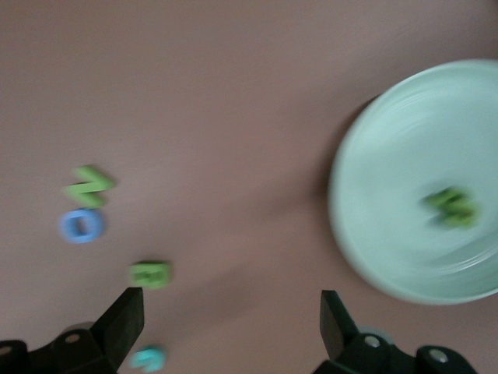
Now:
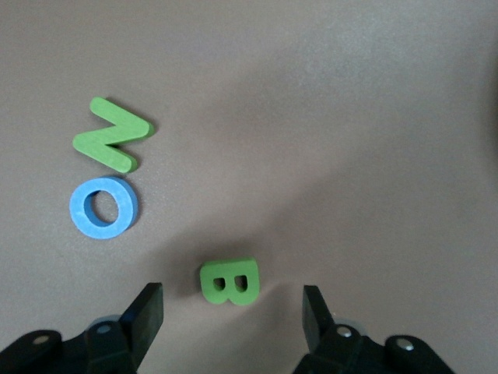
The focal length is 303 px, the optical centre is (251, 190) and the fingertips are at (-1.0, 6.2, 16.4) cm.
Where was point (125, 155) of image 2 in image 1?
[96, 198]
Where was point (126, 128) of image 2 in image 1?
[97, 184]
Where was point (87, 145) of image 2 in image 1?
[72, 192]
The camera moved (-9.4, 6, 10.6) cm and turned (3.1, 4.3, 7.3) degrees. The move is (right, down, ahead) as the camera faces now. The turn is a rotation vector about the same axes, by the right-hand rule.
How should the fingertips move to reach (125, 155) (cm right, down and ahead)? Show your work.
In image 1: (96, 198)
Lens distortion: small
Without the rotation = (96, 198) rotated by (-3.1, -4.3, -7.3) degrees = (69, 237)
Disparity in y = 237 − 155 = 82 px
Pixels from centre = 237 − 190 = 47 px
Depth = (focal length × move down − pixels from centre × move ahead) / disparity = (303 × 6 − 47 × 10.6) / 82 = (1818 − 498.2) / 82 = 1319.8 / 82 = 16.1 cm
Right of the camera = (x − centre x) × depth / focal length = (125 − 251) × 16.1 / 303 = -6.7 cm
Down from the camera = (y − centre y) × depth / focal length = (155 − 190) × 16.1 / 303 = -1.9 cm
From the fingertips = (right, down, depth) − fingertips = (-6.7, -1.9, 16.1) − (-1.0, 6.2, 16.4) = (-5.7, -8.1, -0.3) cm
Between the fingers? no
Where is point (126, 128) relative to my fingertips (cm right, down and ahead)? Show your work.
In image 1: (97, 184)
Lens distortion: small
Without the rotation = (97, 184) rotated by (-3.1, -4.3, -7.3) degrees = (68, 222)
Disparity in y = 222 − 128 = 94 px
Pixels from centre = 222 − 190 = 32 px
Depth = (focal length × move down − pixels from centre × move ahead) / disparity = (303 × 6 − 32 × 10.6) / 94 = (1818 − 339.2) / 94 = 1478.8 / 94 = 15.7 cm
Right of the camera = (x − centre x) × depth / focal length = (126 − 251) × 15.7 / 303 = -6.5 cm
Down from the camera = (y − centre y) × depth / focal length = (128 − 190) × 15.7 / 303 = -3.2 cm
From the fingertips = (right, down, depth) − fingertips = (-6.5, -3.2, 15.7) − (-1.0, 6.2, 16.4) = (-5.5, -9.4, -0.7) cm
Between the fingers? no
